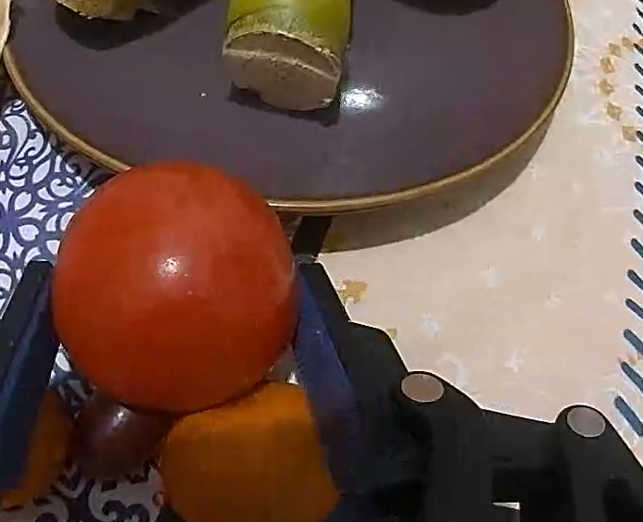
Does this frame include the red tomato?
=> yes
Where in the image can you see a dark brown plate? If it isn't there, say 'absent'.
=> 447,120
